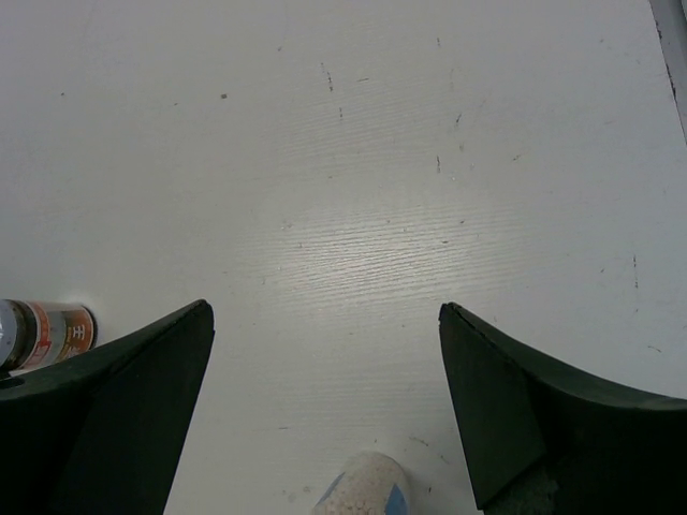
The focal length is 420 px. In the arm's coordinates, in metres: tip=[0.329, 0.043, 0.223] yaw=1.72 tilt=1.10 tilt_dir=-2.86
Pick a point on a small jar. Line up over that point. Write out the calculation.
Small jar: at (41, 333)
Spot straight below the gripper: (398, 332)
Gap right in the picture ≈ -0.298 m
Gap up in the picture ≈ -0.005 m
Picture right, in the arm's axes = (cos(yaw), sin(yaw)) = (cos(1.72), sin(1.72)) = (-0.149, 0.989)
Picture up, in the arm's axes = (-sin(yaw), cos(yaw)) = (-0.989, -0.149)
Move = gap right × picture right + gap up × picture up = -0.298 × (-0.149, 0.989) + (-0.005) × (-0.989, -0.149) = (0.049, -0.294) m
Target = tip + move = (0.329, 0.043) + (0.049, -0.294) = (0.378, -0.251) m
Distance to move = √(0.049² + (-0.294)²) = 0.298 m
Lined up before moving (within 0.02 m)? 0.298 ≥ 0.02, so no
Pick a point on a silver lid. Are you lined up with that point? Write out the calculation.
Silver lid: at (8, 321)
Spot straight below the gripper: (398, 332)
Gap right in the picture ≈ -0.301 m
Gap up in the picture ≈ 0.004 m
Picture right, in the arm's axes = (cos(yaw), sin(yaw)) = (cos(1.72), sin(1.72)) = (-0.149, 0.989)
Picture up, in the arm's axes = (-sin(yaw), cos(yaw)) = (-0.989, -0.149)
Move = gap right × picture right + gap up × picture up = -0.301 × (-0.149, 0.989) + 0.004 × (-0.989, -0.149) = (0.041, -0.298) m
Target = tip + move = (0.329, 0.043) + (0.041, -0.298) = (0.370, -0.255) m
Distance to move = √(0.041² + (-0.298)²) = 0.301 m
Lined up (within 0.02 m)? 0.301 ≥ 0.02, so no
